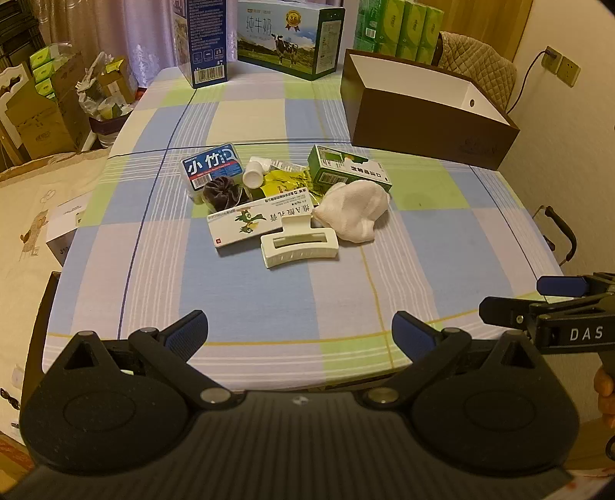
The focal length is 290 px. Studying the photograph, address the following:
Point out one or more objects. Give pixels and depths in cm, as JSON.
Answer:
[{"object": "milk carton", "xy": [287, 39], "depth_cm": 59.7}, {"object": "white medicine box", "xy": [246, 227], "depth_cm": 32.7}, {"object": "green box", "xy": [348, 174], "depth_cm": 37.6}, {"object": "blue carton", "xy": [204, 39], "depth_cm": 50.8}, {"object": "small white bottle", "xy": [254, 172], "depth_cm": 36.2}, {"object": "white sock", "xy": [351, 212], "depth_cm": 34.3}]

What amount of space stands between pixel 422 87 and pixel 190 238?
64.7 cm

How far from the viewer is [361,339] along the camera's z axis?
0.289m

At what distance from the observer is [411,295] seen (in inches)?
12.75

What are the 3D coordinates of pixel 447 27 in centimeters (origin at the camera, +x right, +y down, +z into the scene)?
(48.7, -72.1, 65.2)

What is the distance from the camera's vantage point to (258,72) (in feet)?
2.215

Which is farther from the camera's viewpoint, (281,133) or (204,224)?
(281,133)

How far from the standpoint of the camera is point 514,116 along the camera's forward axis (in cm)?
83.4

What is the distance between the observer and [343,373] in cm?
26.6

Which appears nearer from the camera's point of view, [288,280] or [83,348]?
[83,348]

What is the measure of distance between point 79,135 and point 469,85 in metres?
1.468

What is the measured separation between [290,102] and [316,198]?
31.2cm

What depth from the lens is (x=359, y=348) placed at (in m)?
0.282

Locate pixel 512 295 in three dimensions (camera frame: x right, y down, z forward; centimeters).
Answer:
(30.9, 7.5, 32.9)

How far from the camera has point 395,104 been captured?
16.45 inches

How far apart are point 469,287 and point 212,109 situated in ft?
1.900

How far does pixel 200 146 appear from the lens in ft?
1.536

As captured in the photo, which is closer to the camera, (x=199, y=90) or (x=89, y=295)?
(x=89, y=295)
